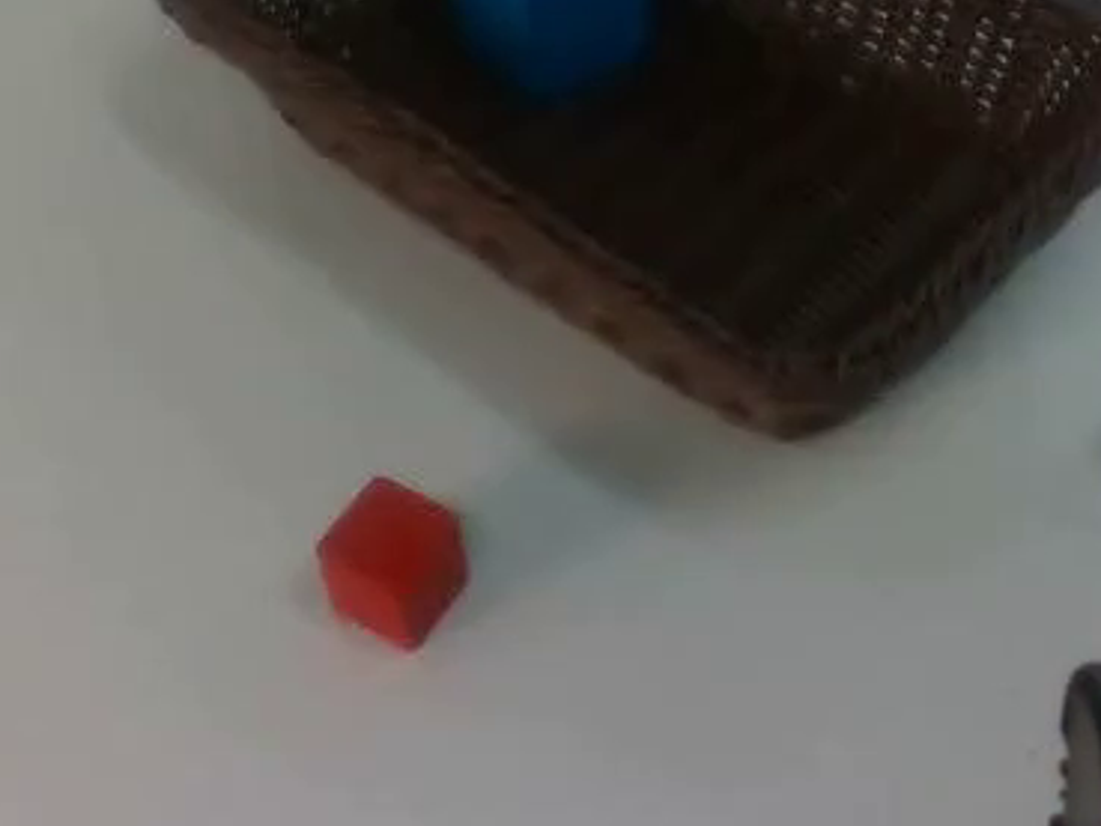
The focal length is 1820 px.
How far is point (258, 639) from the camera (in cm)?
49.3
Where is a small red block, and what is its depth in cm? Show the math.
Position in the image: (392, 559)
Edges: (351, 619), (435, 503)
Size in pixels = √((435 − 351)² + (619 − 503)²) = 143 px
Physical size ≈ 3.9 cm
Depth = focal length × physical size / size in pixels = 1820 × 3.9 / 143 = 49.6 cm
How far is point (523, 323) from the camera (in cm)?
57.3
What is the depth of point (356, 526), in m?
0.48
